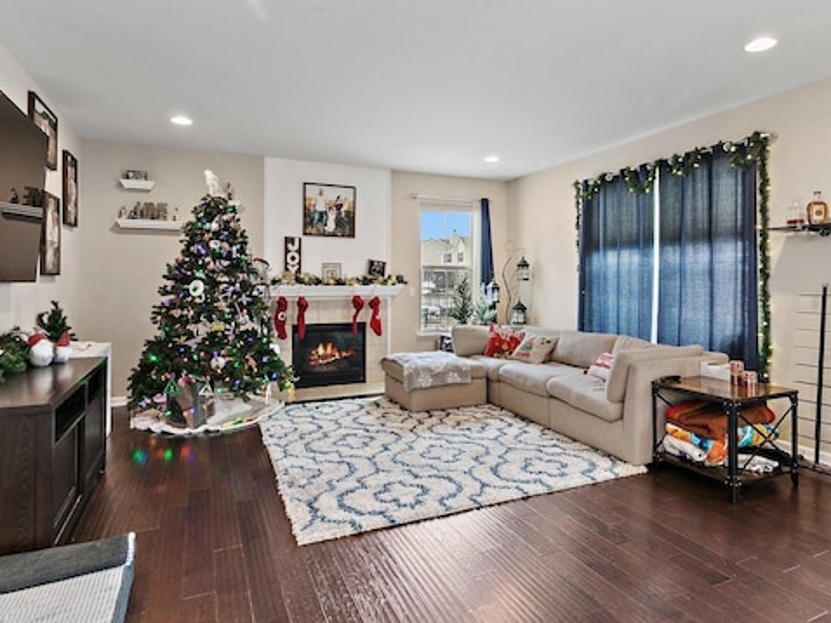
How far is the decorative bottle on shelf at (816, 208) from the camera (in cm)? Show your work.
Endpoints: (817, 191), (817, 226)
True size: about 24.8 cm
Size in pixels = 226 - 191 = 35 px
Focal length: about 520 px
Depth = focal length * true size / size in pixels = 520 * 24.8 / 35 = 368.5 cm
